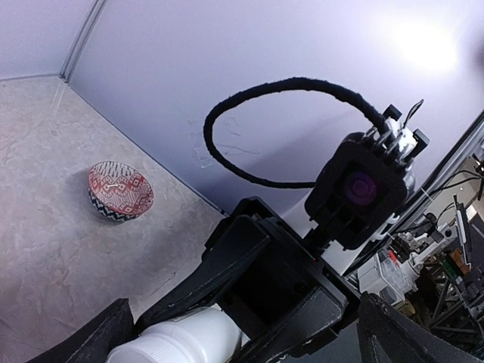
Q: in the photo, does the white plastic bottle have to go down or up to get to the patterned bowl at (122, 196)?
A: Up.
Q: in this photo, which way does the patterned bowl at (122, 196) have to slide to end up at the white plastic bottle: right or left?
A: Right.
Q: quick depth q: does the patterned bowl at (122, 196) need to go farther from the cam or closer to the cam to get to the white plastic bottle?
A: Closer.
